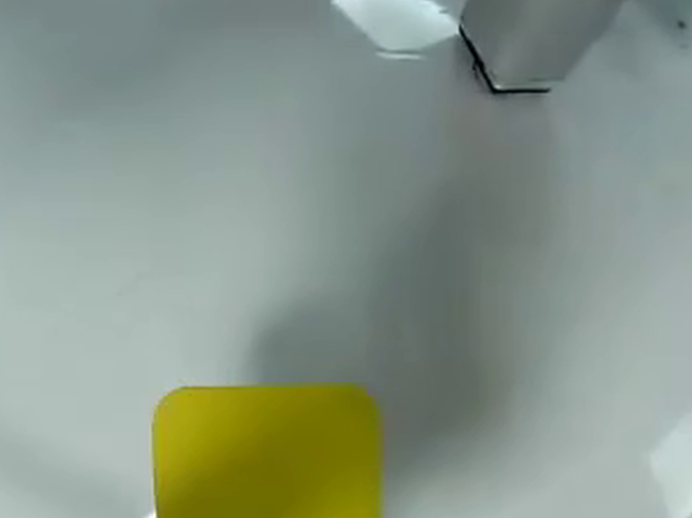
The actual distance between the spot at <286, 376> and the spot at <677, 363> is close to 19.6 centimetres.
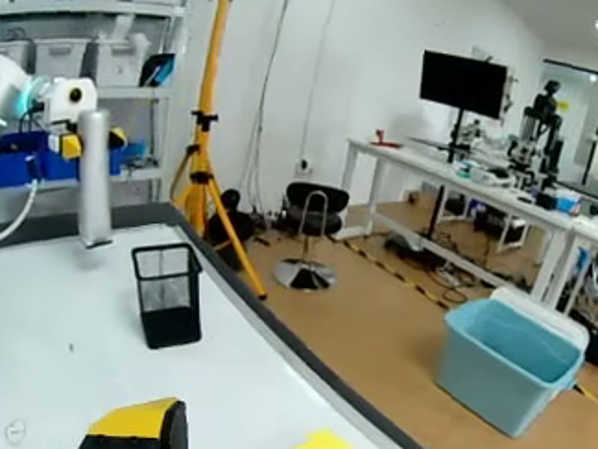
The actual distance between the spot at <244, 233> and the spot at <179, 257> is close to 181.6 centimetres.
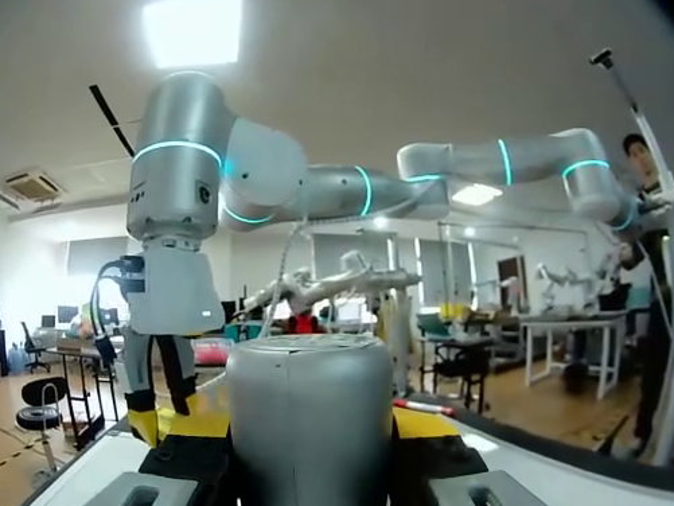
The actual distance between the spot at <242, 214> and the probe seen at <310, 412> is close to 32.3 centimetres.
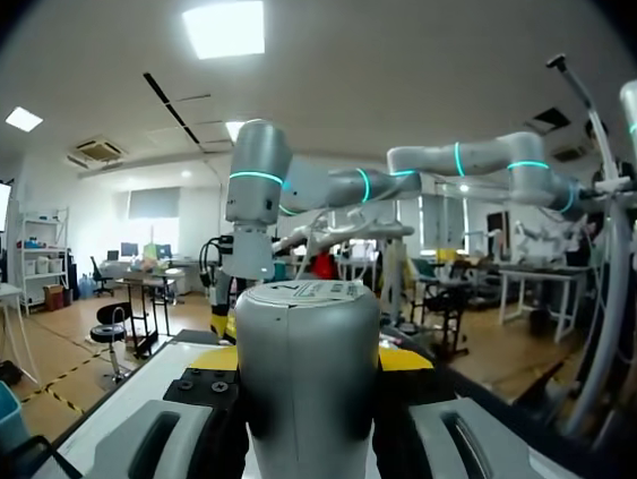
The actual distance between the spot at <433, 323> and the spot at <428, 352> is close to 256.1 centimetres.
